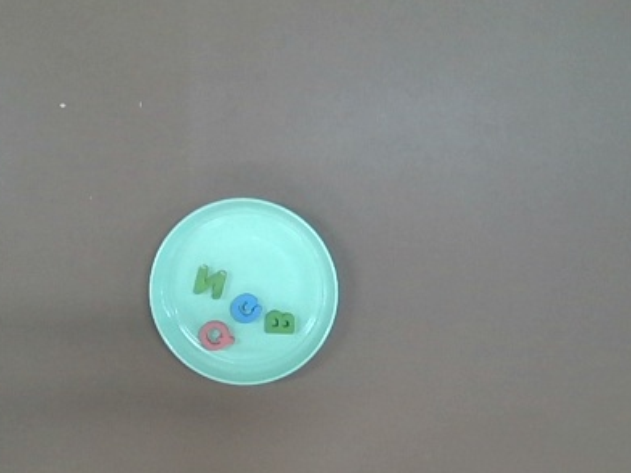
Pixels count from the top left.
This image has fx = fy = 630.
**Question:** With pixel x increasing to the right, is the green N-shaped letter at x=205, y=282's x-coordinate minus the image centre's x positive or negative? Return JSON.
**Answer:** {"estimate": "negative"}

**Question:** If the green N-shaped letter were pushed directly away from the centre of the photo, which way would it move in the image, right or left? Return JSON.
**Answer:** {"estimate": "left"}

